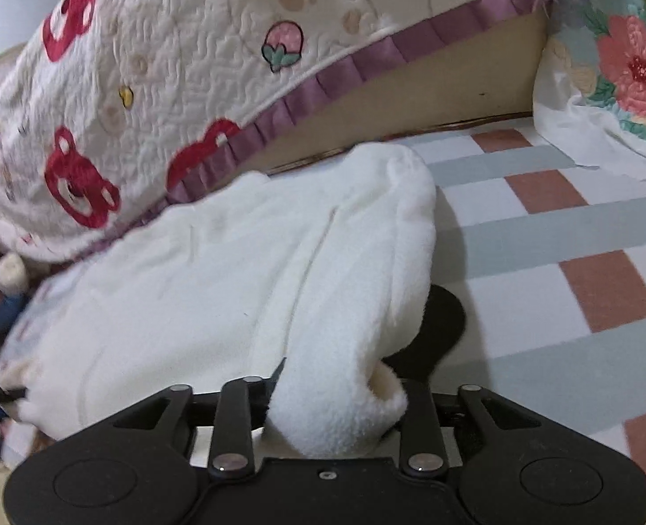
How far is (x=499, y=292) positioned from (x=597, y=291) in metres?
0.082

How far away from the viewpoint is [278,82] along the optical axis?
435mm

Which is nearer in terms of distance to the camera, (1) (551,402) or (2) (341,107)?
(1) (551,402)

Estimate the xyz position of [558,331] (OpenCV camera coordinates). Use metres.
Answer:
(0.156, 0.042, 0.174)

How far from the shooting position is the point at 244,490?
0.047 meters

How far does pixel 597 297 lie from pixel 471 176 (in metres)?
0.197

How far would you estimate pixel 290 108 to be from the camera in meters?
0.458

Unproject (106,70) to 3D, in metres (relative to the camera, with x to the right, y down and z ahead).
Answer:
(-0.378, -0.348, 0.413)

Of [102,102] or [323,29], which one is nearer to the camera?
[323,29]

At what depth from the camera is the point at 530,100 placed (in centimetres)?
39.3

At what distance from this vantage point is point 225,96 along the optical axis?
1.491ft

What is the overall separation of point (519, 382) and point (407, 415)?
13.6 centimetres

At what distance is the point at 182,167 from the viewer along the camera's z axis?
1.777ft

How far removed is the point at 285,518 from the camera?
4.1 cm

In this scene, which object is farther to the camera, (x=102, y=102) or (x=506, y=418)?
(x=102, y=102)

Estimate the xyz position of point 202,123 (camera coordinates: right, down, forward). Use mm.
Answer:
(-197, -233, 485)

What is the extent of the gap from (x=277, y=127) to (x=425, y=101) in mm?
228

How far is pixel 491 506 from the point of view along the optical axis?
0.038m

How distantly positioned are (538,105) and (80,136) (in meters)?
0.802

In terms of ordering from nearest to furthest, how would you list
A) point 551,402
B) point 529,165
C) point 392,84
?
1. point 551,402
2. point 529,165
3. point 392,84

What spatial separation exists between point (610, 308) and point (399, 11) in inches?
16.40

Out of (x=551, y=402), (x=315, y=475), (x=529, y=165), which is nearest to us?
(x=315, y=475)

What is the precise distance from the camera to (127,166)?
54.3 centimetres
